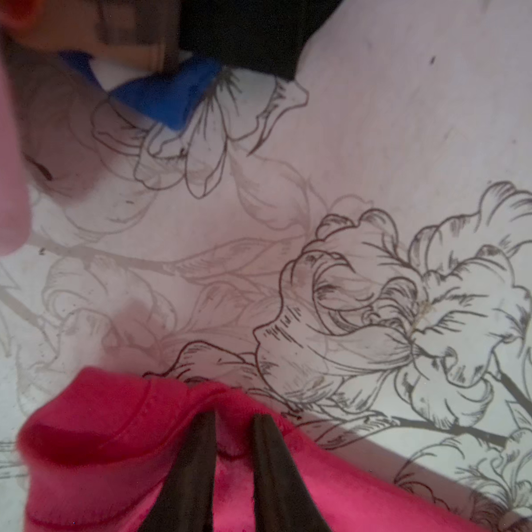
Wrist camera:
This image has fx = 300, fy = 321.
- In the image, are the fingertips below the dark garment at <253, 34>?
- yes
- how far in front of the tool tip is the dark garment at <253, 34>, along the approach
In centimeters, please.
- 1.9 centimeters
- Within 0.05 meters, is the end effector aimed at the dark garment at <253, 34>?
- no
